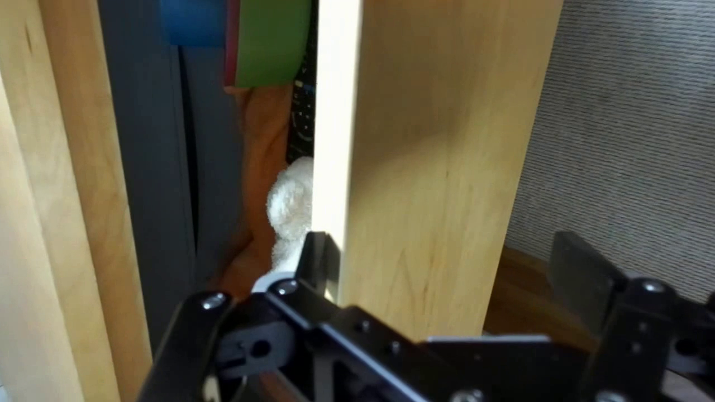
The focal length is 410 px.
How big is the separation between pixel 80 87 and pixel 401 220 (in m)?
0.218

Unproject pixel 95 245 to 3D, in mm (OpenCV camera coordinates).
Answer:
(-183, 30, 285)

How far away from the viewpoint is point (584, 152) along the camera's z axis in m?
0.772

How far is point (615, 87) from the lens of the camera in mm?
713

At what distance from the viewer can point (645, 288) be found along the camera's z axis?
114 mm

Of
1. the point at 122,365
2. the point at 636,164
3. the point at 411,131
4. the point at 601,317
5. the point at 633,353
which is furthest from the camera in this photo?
the point at 636,164

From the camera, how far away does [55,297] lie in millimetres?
257

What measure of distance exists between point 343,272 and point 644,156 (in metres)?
0.762

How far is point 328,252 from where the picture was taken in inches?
6.05

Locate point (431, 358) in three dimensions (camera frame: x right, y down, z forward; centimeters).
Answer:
(1.4, 3.0, 7.8)

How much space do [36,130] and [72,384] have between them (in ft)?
0.601

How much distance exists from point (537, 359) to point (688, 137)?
780 millimetres

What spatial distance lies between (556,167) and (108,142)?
0.772 m

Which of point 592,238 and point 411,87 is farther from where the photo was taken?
point 592,238

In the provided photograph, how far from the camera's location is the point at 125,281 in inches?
12.36

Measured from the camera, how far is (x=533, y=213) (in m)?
0.864

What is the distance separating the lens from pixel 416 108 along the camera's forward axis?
6.04 inches

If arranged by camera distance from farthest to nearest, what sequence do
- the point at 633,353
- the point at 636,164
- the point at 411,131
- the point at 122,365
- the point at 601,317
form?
the point at 636,164 > the point at 122,365 > the point at 411,131 > the point at 601,317 > the point at 633,353

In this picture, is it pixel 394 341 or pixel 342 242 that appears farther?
pixel 342 242

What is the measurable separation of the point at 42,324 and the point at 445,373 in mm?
337

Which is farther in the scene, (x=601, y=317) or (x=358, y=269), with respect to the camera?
(x=358, y=269)

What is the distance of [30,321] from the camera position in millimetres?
322

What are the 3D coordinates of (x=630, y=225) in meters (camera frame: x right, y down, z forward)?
(0.503, 0.044, 0.761)
